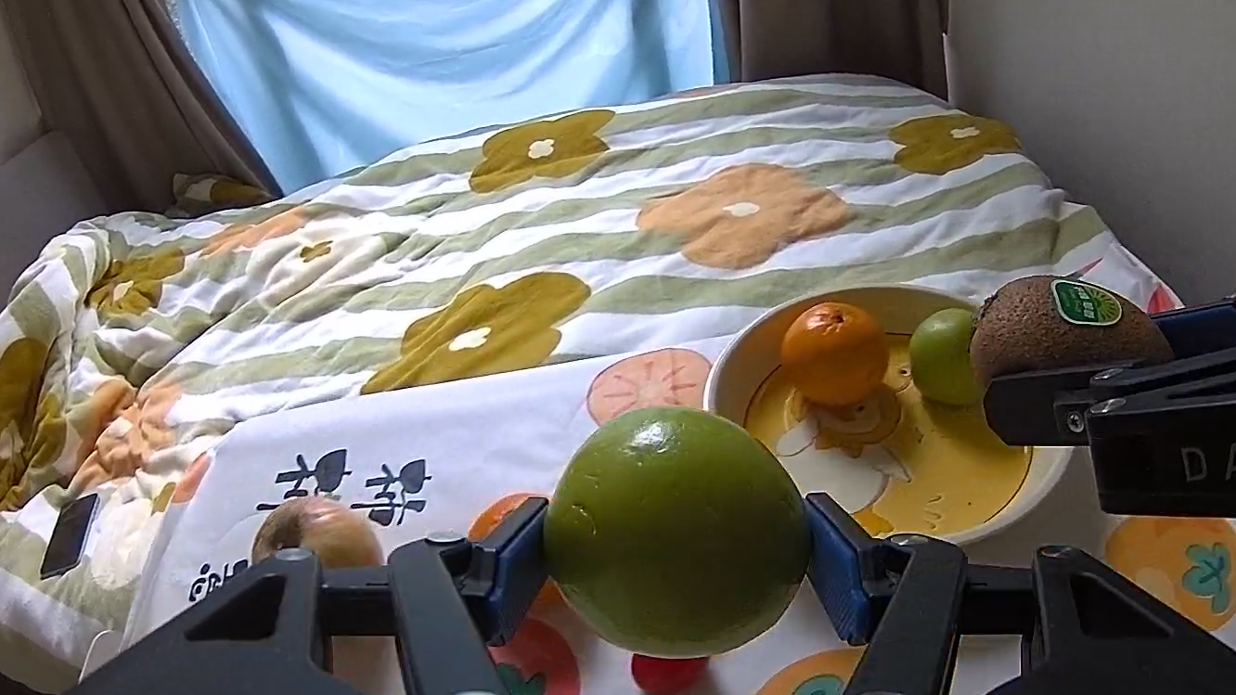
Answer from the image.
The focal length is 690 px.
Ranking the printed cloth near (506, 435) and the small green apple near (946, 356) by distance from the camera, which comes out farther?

printed cloth

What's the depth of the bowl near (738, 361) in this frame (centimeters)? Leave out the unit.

39.8

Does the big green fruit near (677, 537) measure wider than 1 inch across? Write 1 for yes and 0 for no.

1

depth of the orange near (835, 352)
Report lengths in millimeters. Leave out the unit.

364

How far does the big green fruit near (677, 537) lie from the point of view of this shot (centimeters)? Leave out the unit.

12.1

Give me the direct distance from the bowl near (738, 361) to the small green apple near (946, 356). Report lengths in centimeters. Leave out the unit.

11.9

